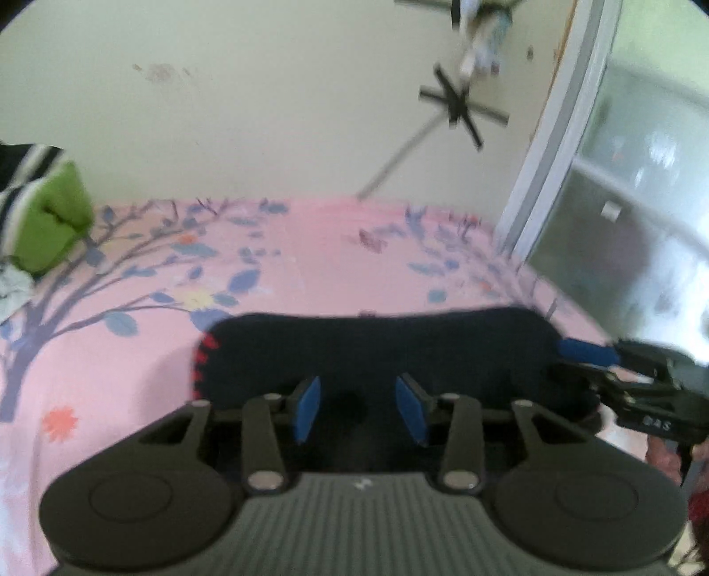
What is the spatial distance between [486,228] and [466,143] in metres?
0.210

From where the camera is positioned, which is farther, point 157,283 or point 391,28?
point 391,28

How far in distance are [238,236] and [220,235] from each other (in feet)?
0.081

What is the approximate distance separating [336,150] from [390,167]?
0.364 feet

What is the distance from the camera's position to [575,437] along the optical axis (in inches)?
2.65

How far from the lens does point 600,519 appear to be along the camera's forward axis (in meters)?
0.039

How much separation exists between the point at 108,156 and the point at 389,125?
472 millimetres

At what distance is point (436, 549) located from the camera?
0.041 m

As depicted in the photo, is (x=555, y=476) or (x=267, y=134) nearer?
(x=555, y=476)

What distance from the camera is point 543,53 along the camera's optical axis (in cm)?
49.4

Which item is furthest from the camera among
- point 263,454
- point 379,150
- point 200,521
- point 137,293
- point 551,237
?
point 551,237

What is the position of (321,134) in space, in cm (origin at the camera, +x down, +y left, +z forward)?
(-27.7, 6.6, 48.6)

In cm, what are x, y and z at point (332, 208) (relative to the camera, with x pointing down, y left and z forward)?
(-17.0, 5.2, 56.9)

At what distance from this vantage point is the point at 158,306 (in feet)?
0.898

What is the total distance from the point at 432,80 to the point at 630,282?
0.546 metres

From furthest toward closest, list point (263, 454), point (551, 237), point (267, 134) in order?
point (551, 237) → point (267, 134) → point (263, 454)

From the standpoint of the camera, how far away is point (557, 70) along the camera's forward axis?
1.720 ft

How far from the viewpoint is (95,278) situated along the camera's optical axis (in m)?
0.275

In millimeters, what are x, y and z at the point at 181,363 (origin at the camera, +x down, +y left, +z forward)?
(47, 145, 233)

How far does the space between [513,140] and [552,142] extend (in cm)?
9.6

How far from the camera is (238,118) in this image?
0.415 metres

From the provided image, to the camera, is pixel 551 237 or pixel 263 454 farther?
pixel 551 237

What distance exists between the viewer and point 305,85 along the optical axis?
41.9cm
